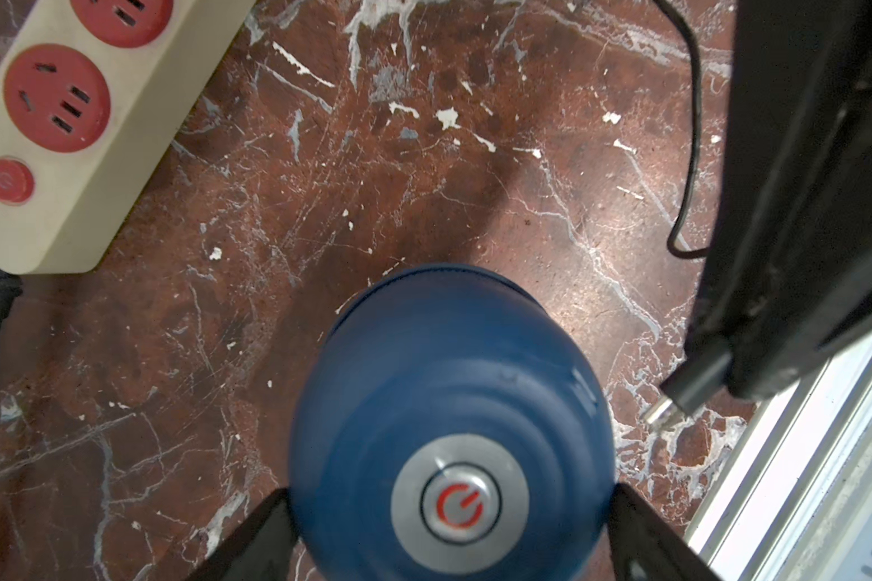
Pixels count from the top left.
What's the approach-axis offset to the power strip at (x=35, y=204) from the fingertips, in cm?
8.3 cm ahead.
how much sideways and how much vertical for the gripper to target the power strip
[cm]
Slide 16.0 cm left and 5.1 cm up.
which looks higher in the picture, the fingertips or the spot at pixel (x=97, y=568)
The fingertips are higher in the picture.
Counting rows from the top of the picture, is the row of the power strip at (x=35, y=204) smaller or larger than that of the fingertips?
The row number is smaller for the power strip at (x=35, y=204).
